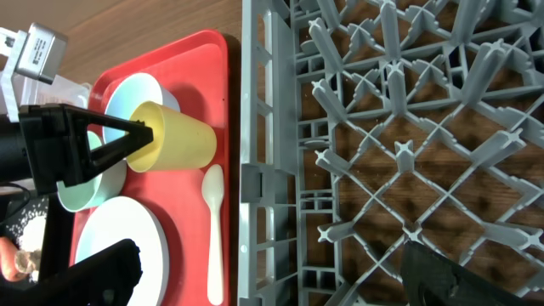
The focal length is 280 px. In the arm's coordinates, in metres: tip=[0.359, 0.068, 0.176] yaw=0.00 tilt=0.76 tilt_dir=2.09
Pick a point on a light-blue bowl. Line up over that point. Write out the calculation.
Light-blue bowl: at (136, 89)
Spot straight below the gripper: (335, 233)
Gap right in the picture: about -0.293 m
Gap up in the picture: about 0.186 m
Picture right, in the arm's axes = (cos(yaw), sin(yaw)) = (cos(0.00), sin(0.00)) = (1.000, 0.000)
Picture up, in the arm's axes = (-sin(yaw), cos(yaw)) = (0.000, 1.000)
Move = gap right * picture right + gap up * picture up = -0.293 * (1.000, 0.000) + 0.186 * (0.000, 1.000) = (-0.293, 0.186) m
New position = tip + move = (0.359, 0.068) + (-0.293, 0.186) = (0.066, 0.254) m
Distance to move = sqrt((-0.293)^2 + 0.186^2) = 0.347 m
Lined up before the move (within 0.02 m)? 0.347 >= 0.02, so no
